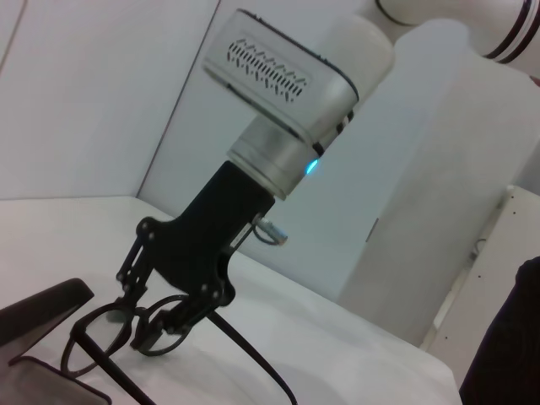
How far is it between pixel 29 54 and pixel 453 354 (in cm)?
169.7

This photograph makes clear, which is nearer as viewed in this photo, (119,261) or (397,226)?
(119,261)

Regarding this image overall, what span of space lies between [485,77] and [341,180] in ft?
4.190

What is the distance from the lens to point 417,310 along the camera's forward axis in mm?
1942

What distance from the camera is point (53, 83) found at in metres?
0.599

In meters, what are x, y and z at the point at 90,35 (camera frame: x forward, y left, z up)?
(0.618, 0.207, 0.203)

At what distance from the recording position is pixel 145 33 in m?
0.720

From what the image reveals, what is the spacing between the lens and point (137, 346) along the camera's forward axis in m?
0.407

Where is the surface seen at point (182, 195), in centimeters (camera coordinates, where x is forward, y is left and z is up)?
(90.4, 14.4, 1.7)

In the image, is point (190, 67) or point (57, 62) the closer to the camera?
point (57, 62)

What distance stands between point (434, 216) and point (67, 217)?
1517 mm

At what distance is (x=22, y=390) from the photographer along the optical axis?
31.3cm

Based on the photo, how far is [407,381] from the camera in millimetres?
644

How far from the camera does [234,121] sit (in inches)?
34.59

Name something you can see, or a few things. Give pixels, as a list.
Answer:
- glasses [102, 333]

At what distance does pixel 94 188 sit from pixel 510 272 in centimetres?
148.7

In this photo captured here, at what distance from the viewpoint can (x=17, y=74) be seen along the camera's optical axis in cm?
54.3

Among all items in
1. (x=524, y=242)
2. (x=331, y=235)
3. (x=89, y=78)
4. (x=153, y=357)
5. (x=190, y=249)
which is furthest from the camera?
(x=524, y=242)
